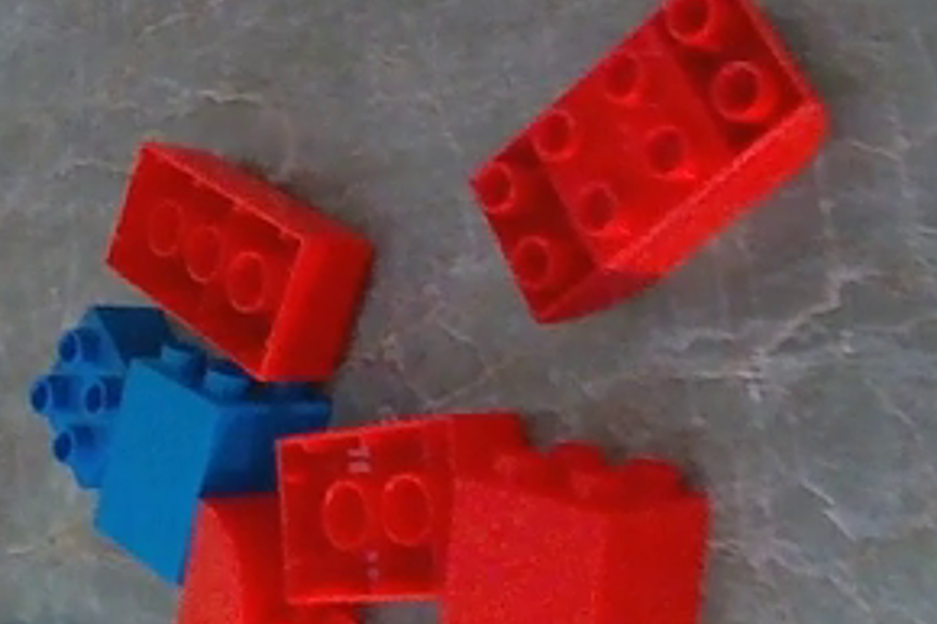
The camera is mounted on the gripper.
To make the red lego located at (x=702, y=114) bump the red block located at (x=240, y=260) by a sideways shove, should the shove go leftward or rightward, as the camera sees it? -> Leftward.
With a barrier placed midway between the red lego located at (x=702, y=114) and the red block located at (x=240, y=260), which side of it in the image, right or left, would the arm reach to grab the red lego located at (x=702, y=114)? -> Right.
